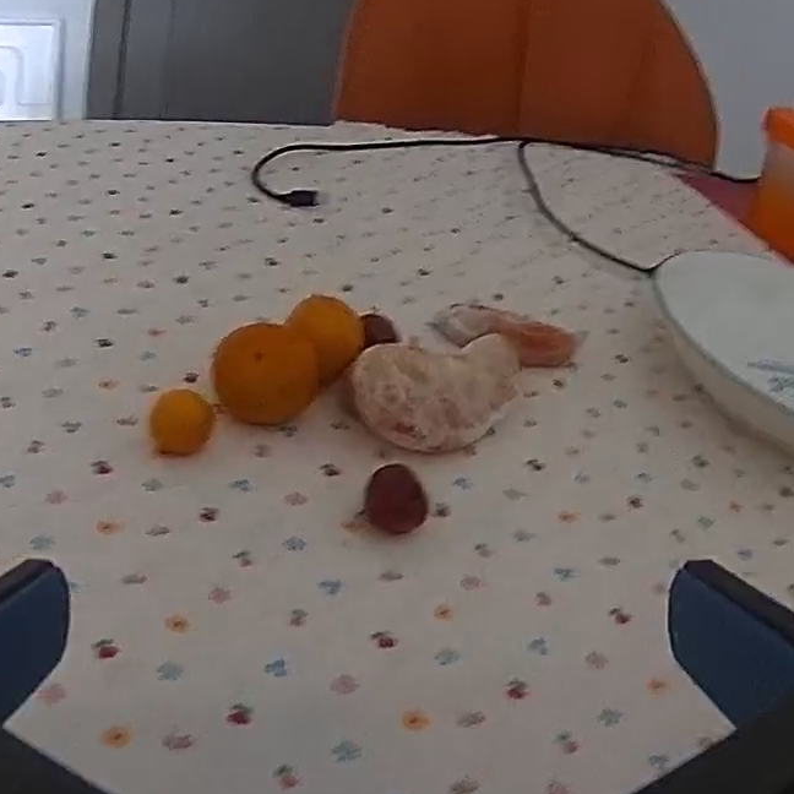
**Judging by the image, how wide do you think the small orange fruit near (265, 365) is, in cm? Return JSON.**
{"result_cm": 4.3}

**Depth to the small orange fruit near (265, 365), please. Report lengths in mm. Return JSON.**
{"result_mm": 359}

